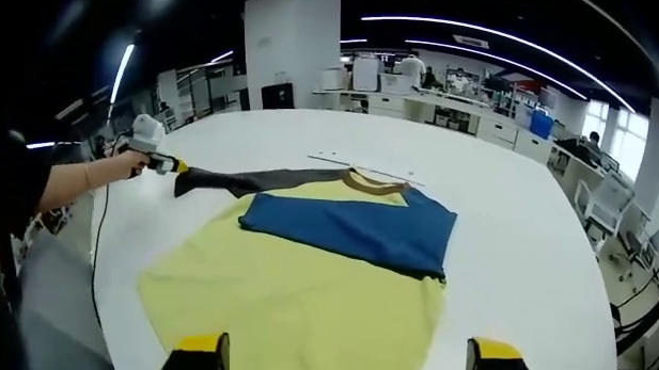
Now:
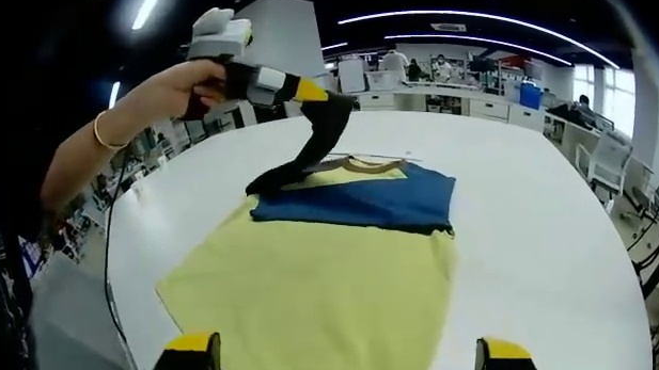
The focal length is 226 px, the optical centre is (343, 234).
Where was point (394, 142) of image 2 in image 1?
[399, 158]
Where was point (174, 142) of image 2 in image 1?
[178, 112]
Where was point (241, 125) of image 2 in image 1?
[247, 107]
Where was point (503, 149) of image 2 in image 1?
[509, 184]
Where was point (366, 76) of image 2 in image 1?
[380, 77]
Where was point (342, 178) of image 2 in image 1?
[339, 194]
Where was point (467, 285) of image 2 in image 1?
[447, 340]
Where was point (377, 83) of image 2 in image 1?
[390, 86]
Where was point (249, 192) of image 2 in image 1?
[241, 192]
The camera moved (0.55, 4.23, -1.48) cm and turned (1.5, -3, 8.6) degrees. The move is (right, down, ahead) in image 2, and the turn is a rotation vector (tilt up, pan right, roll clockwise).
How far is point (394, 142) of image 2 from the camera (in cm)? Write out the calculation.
Match in image 1: (399, 158)
Lens distortion: too large to triangulate
Depth ≈ 54.5 cm
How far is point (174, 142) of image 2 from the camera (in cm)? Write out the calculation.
Match in image 1: (178, 112)
Lens distortion: too large to triangulate
Depth ≈ 446.1 cm
